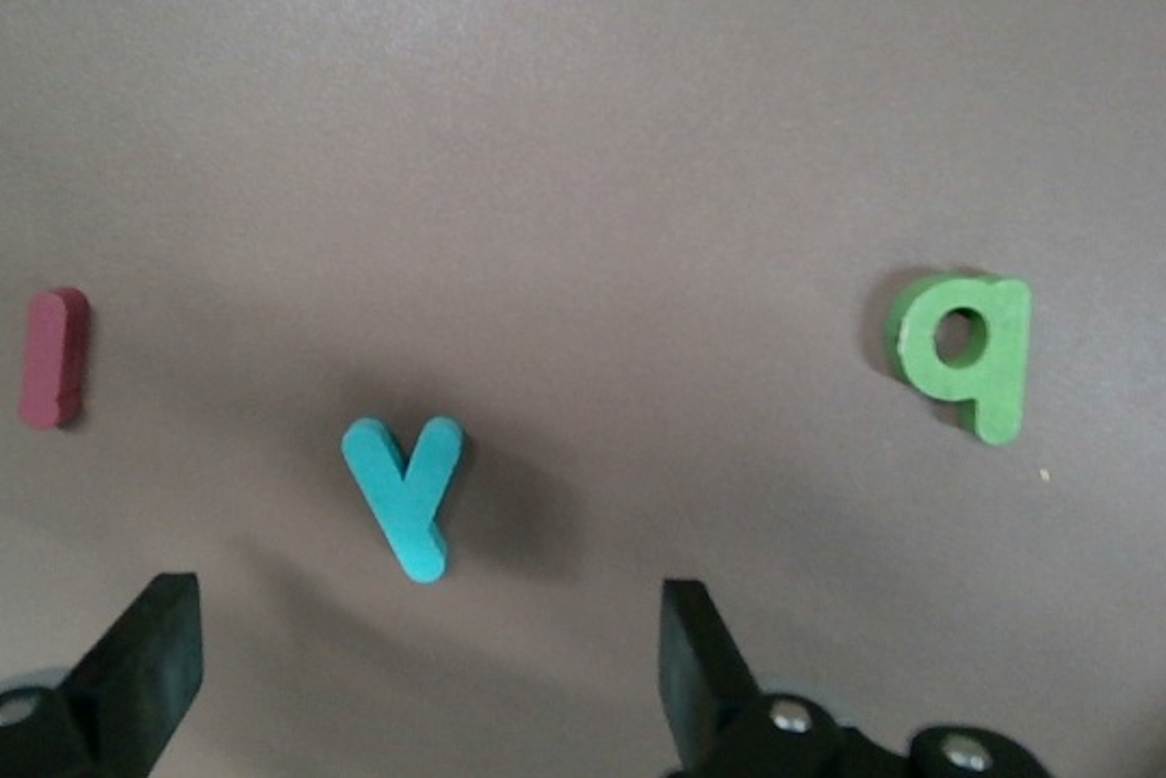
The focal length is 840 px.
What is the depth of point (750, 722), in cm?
10.5
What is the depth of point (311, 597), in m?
0.179
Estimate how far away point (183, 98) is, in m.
0.165
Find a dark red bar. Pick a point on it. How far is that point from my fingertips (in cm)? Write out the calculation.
Where the fingertips would meet: at (437, 603), depth ~ 16.4 cm
Dark red bar: at (55, 356), depth ~ 16.6 cm
Forward = object depth - fingertip depth = 16.6 - 16.4 = 0.2 cm
Right of the fingertips ~ -7.6 cm
Down from the fingertips ~ -4.8 cm
Distance = sqrt(forward**2 + right**2 + down**2) = sqrt(0.2**2 + (-7.6)**2 + (-4.8)**2) = 9.0 cm
